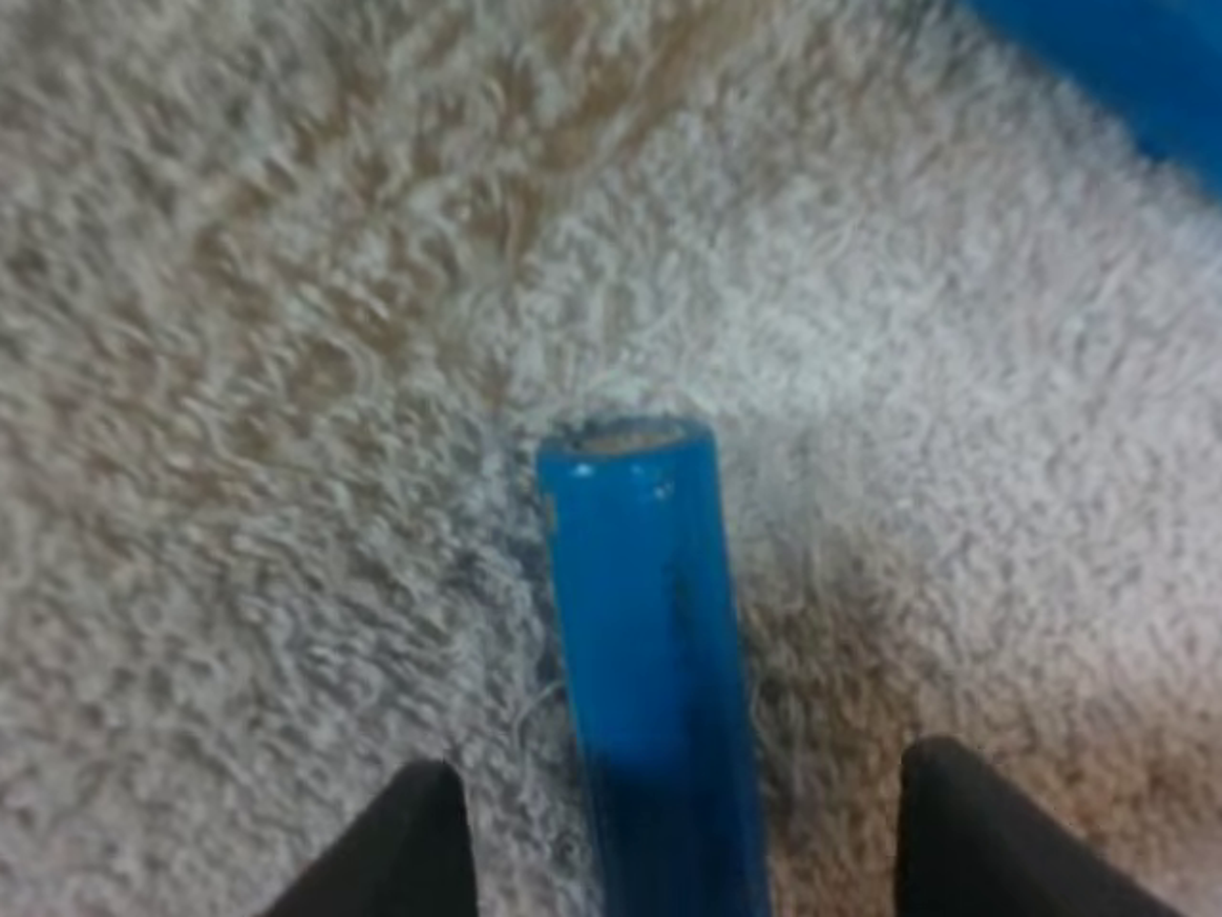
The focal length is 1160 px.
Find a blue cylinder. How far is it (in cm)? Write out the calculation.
Position in the image: (631, 486)
Edges: (568, 683), (739, 662)
Apparent span = sqrt((739 - 568)^2 + (683 - 662)^2) = 172 px
Real span ≈ 1.7 cm
Distance from the camera = focal length * real span / apparent span = 1160 * 1.7 / 172 = 11.5 cm
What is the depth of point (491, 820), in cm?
13.4
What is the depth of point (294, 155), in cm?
11.5
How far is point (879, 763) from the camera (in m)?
0.133
